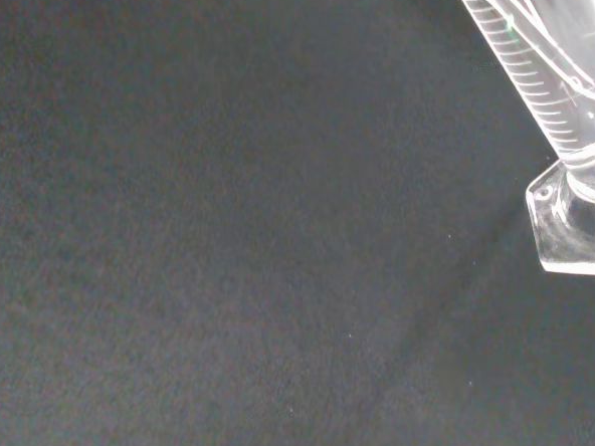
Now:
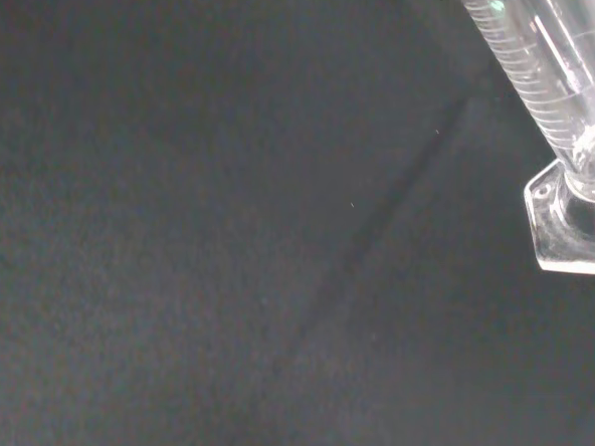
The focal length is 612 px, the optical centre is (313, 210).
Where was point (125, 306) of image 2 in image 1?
[205, 336]
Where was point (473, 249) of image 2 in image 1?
[590, 292]
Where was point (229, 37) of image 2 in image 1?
[321, 55]
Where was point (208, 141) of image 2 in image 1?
[296, 163]
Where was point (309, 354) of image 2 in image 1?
[399, 401]
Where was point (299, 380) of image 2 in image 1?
[388, 430]
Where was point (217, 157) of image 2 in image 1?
[305, 180]
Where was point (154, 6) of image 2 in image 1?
[245, 24]
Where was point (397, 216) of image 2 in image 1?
[501, 251]
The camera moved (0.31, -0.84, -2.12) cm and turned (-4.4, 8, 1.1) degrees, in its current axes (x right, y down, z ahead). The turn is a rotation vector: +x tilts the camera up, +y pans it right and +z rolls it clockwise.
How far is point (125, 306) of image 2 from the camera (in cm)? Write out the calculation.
In image 1: (205, 336)
Lens distortion: small
Without the rotation = (205, 336) rotated by (4.4, -8, -1.1) degrees = (118, 294)
Shift in y = 294 - 306 = -12 px
Pixels from centre = 294 - 210 = 84 px
Depth = (focal length * move down - pixels from centre * move ahead) / shift = (612 * (-0.84) - 84 * (-2.12)) / (-12) = (-514.08 - (-178.08)) / (-12) = -336 / (-12) = 28.0 cm
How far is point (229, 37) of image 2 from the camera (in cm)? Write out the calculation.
In image 1: (321, 55)
Lens distortion: small
Without the rotation = (321, 55) rotated by (4.4, -8, -1.1) degrees = (231, 3)
Shift in y = 3 - 37 = -34 px
Pixels from centre = 3 - 210 = -207 px
Depth = (focal length * move down - pixels from centre * move ahead) / shift = (612 * (-0.84) - (-207) * (-2.12)) / (-34) = (-514.08 - 438.84) / (-34) = -952.92 / (-34) = 28.0 cm
